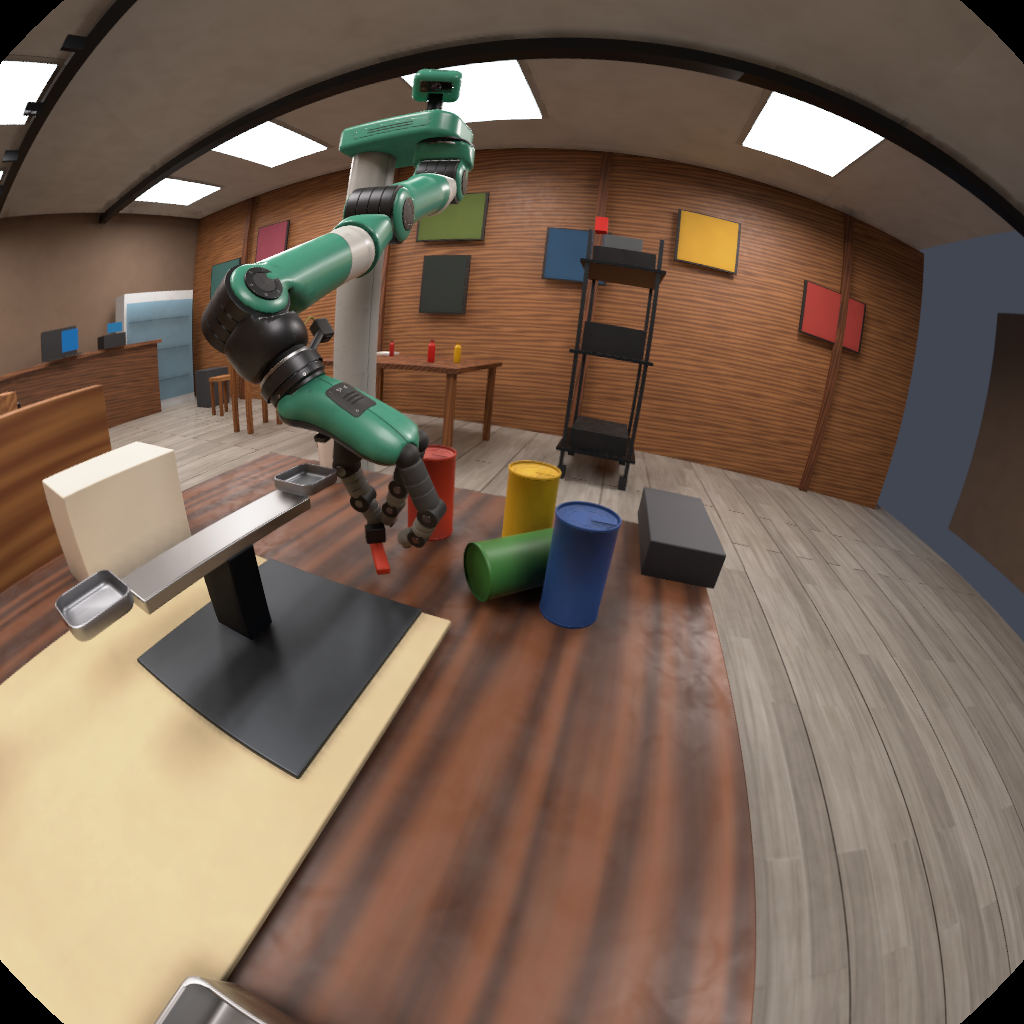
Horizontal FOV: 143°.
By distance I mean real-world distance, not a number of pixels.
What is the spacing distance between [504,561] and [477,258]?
443.2 centimetres

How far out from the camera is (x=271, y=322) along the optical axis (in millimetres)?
278

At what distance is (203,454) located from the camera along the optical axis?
2.90 metres

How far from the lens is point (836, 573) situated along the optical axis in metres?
2.10

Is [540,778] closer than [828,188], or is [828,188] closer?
[540,778]

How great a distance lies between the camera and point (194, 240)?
172.98 inches

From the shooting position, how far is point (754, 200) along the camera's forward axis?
2818 mm

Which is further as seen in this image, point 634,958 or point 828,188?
point 828,188

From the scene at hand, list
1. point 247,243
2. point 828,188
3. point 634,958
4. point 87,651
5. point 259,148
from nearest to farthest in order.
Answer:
point 634,958
point 87,651
point 828,188
point 259,148
point 247,243

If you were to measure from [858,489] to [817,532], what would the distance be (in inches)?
73.29

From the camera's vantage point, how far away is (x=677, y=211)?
3121 millimetres

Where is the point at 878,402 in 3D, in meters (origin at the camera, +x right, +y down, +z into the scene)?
(4.115, -1.229, 3.187)

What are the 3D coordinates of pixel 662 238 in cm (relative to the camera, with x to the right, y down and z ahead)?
(150.9, -274.2, 328.7)

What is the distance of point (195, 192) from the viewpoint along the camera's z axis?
3.15 m

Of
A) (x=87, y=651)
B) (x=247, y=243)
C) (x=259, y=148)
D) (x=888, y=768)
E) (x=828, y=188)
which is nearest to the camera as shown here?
(x=87, y=651)

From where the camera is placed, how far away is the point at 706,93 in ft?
5.26

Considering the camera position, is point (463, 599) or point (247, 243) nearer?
point (463, 599)

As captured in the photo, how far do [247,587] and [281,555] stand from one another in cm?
16.8

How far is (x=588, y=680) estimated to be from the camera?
325 millimetres

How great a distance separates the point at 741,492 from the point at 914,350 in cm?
303.9

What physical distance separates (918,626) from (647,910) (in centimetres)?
281.6

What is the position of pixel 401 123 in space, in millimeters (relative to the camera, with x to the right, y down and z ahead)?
(-261, -918, 634)

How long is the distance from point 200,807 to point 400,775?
140 millimetres
